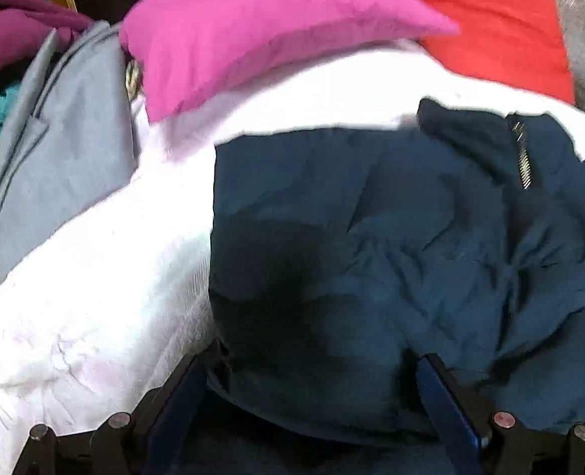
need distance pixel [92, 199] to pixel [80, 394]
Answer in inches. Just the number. 9.5
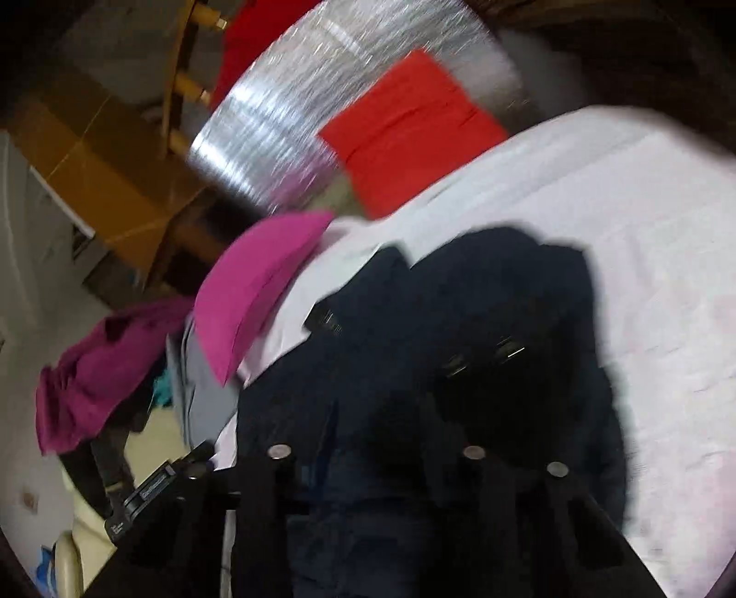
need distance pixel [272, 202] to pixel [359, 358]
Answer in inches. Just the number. 31.1
